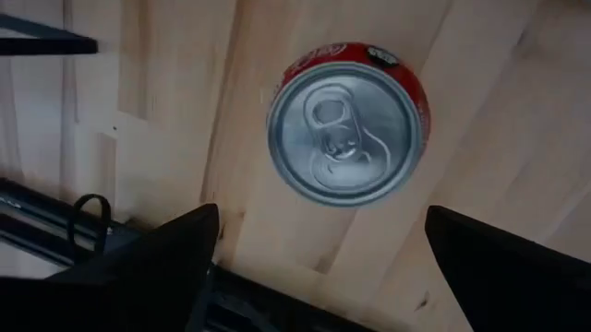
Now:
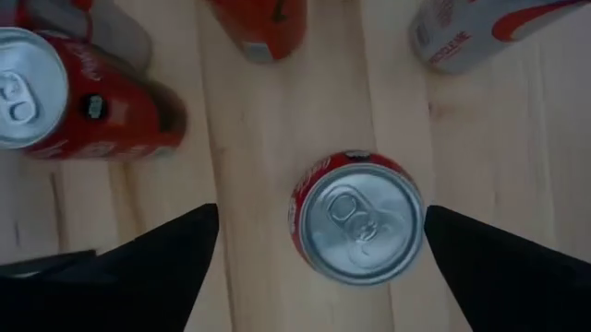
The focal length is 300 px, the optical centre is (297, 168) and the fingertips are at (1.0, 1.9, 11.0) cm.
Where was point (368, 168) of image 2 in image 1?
[381, 78]
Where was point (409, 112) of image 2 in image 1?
[491, 34]
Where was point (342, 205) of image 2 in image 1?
[329, 109]
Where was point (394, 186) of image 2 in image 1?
[399, 114]
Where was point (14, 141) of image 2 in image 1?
out of view
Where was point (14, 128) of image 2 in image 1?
out of view
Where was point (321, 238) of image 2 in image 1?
[290, 132]
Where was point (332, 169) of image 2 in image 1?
[337, 60]
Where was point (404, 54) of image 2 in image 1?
out of view
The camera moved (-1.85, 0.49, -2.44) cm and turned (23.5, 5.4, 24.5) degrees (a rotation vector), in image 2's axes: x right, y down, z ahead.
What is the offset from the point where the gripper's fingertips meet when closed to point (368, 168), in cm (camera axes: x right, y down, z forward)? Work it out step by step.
Same point in image 1: (381, 78)
Lens distortion: small
With the camera's turn undone = (381, 78) rotated by (-23.5, -5.4, -24.5) degrees = (332, 182)
Shift in x = 332 − 368 = -36 px
Pixels from centre = 332 − 297 = 35 px
Depth = (focal length × move right − pixels from centre × move ahead) ÷ shift = (300 × (-1.85) − 35 × (-2.44)) ÷ (-36) = (-555 − (-85.4)) ÷ (-36) = -469.6 ÷ (-36) = 13.0 cm
Right of the camera = (x − centre x) × depth ÷ focal length = (368 − 297) × 13.0 ÷ 300 = 3.1 cm
Down from the camera = (y − centre y) × depth ÷ focal length = (168 − 168) × 13.0 ÷ 300 = 0.0 cm
Offset = (right, down, depth) − fingertips = (3.1, 0.0, 13.0) − (1.0, 1.9, 11.0) = (2.1, -1.9, 2.0) cm
If I closed now, would that point be between the fingertips? no
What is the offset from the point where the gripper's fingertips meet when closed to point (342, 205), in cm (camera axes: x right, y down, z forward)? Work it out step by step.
Same point in image 1: (329, 109)
Lens distortion: small
With the camera's turn undone = (329, 109) rotated by (-23.5, -5.4, -24.5) degrees = (300, 228)
Shift in x = 300 − 342 = -42 px
Pixels from centre = 300 − 297 = 3 px
Depth = (focal length × move right − pixels from centre × move ahead) ÷ shift = (300 × (-1.85) − 3 × (-2.44)) ÷ (-42) = (-555 − (-7.32)) ÷ (-42) = -547.68 ÷ (-42) = 13.0 cm
Right of the camera = (x − centre x) × depth ÷ focal length = (342 − 297) × 13.0 ÷ 300 = 1.9 cm
Down from the camera = (y − centre y) × depth ÷ focal length = (205 − 168) × 13.0 ÷ 300 = 1.6 cm
Offset = (right, down, depth) − fingertips = (1.9, 1.6, 13.0) − (1.0, 1.9, 11.0) = (0.9, -0.3, 2.0) cm
If I closed now, would that point be between the fingertips? no
